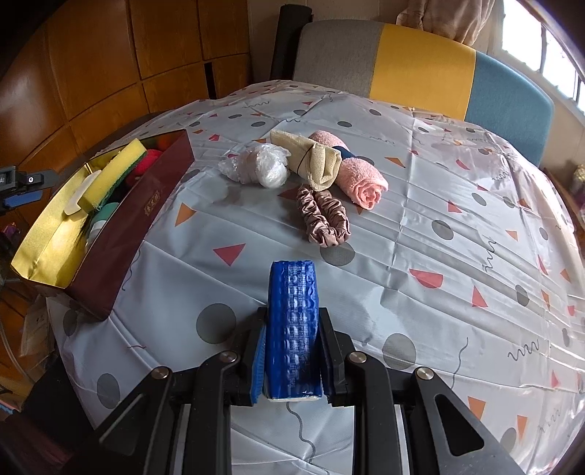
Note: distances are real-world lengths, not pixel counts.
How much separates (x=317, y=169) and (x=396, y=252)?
108 millimetres

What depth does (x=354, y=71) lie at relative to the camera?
63.7cm

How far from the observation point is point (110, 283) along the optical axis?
0.154 metres

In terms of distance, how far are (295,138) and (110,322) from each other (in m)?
0.266

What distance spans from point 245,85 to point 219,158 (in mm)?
1261

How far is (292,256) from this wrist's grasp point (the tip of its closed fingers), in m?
0.070

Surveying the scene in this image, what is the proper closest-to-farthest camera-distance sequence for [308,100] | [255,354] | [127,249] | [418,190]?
[255,354], [127,249], [418,190], [308,100]

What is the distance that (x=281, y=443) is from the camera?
0.103 m

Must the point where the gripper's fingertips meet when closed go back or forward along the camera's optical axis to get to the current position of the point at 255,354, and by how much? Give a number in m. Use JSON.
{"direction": "back", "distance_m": 0.051}

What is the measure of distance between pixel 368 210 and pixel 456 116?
0.742 metres

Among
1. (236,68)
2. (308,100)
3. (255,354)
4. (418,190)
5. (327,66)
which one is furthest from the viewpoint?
(236,68)

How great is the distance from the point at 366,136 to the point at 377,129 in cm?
7.2

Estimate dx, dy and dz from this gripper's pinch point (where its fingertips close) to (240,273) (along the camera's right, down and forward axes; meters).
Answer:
(-0.041, -0.022, 0.048)

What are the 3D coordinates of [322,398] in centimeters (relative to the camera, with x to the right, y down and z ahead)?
(2.0, 9.1, 12.2)

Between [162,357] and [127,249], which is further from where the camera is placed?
[127,249]

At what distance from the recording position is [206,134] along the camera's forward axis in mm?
362

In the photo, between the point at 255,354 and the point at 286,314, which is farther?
the point at 286,314

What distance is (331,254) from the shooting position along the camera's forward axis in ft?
0.625

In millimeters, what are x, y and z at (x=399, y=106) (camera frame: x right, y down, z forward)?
(390, -534, 606)

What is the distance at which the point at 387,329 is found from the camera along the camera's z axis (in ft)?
0.490

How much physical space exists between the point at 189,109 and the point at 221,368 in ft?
2.481

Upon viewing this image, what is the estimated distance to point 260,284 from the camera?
17.2 cm

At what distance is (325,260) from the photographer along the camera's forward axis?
7.35 inches

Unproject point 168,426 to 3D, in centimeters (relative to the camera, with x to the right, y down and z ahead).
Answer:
(-3.8, 5.3, 4.7)

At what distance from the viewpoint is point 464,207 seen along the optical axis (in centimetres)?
23.8

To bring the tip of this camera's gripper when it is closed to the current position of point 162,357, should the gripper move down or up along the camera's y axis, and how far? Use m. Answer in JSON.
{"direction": "down", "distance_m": 0.038}

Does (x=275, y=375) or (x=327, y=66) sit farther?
(x=327, y=66)
